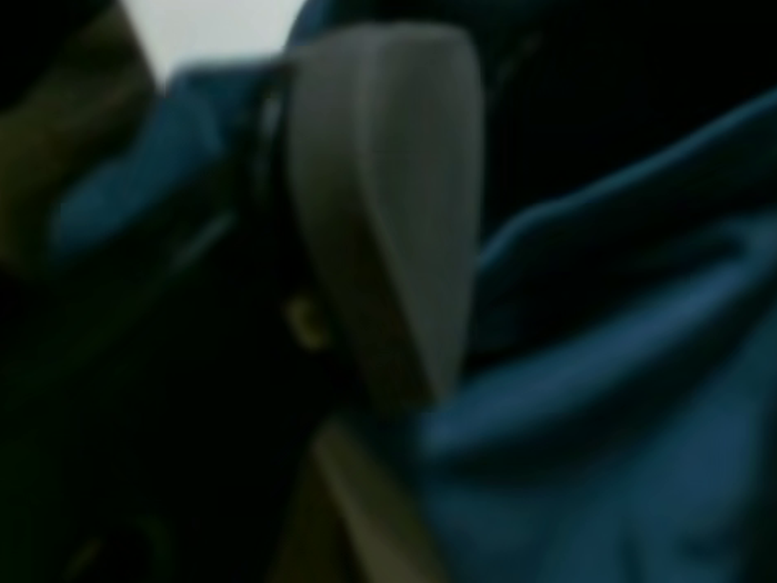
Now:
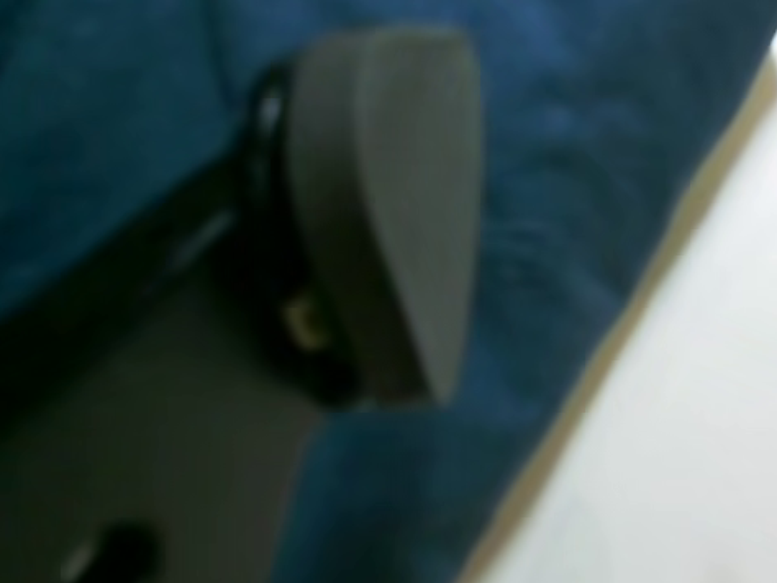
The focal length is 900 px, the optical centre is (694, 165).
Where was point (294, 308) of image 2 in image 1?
on the gripper
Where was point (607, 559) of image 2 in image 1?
out of view
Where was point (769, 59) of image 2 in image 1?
out of view
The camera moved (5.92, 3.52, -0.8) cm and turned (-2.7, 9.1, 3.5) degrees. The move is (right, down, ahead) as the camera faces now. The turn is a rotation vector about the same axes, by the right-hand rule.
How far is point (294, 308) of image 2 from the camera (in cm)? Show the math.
Match in image 1: it moves with the camera, so can't triangulate
Depth: about 8.2 cm
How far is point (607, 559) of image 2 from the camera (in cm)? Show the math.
Match in image 1: out of view, so can't triangulate
Depth: about 18.8 cm
